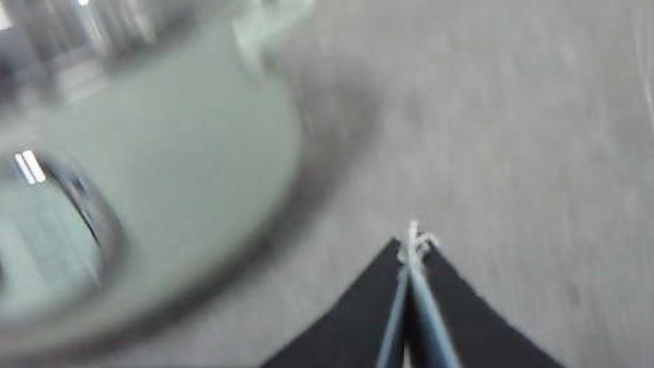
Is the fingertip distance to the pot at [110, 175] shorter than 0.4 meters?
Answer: yes
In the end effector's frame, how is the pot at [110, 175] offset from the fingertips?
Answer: left: 0.131 meters, down: 0.046 meters, forward: 0.134 meters
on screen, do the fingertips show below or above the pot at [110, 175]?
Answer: below
